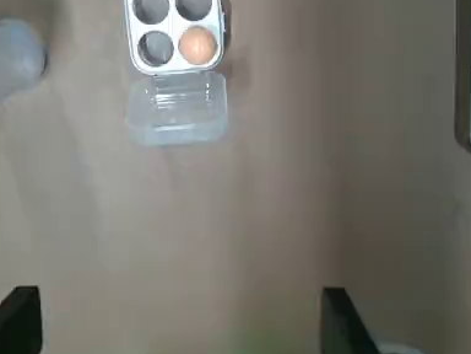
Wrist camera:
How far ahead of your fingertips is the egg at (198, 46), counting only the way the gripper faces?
37.3 cm

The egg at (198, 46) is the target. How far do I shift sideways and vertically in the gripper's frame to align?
left by 1.0 cm, then up by 10.5 cm

